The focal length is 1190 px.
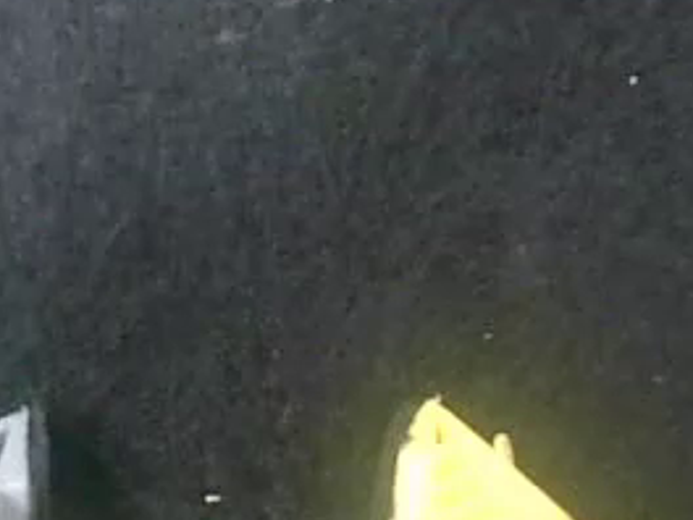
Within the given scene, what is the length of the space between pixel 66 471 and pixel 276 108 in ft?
0.138

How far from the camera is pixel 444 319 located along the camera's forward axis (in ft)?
0.403

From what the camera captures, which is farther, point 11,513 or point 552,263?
point 552,263

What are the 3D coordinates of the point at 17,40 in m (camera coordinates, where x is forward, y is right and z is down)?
(0.111, -0.031, -0.021)

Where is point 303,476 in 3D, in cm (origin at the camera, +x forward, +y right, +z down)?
(12.3, -0.4, 2.2)

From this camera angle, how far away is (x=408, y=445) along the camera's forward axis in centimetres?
11.6

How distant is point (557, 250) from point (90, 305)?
0.047 meters

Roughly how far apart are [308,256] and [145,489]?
0.095 feet

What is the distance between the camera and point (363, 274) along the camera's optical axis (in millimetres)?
121

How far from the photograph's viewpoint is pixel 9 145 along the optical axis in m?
0.112

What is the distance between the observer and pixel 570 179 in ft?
0.404

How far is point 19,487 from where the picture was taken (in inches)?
3.86

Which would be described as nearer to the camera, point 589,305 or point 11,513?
point 11,513

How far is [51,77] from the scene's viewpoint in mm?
112

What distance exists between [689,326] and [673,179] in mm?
15

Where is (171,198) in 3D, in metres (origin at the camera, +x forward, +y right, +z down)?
(0.116, -0.017, -0.006)

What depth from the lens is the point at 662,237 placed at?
0.412 ft

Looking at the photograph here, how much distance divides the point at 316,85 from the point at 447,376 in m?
0.032

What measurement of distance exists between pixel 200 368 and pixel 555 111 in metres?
0.043

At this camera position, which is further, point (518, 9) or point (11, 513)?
point (518, 9)

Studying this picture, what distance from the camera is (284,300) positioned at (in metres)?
0.120
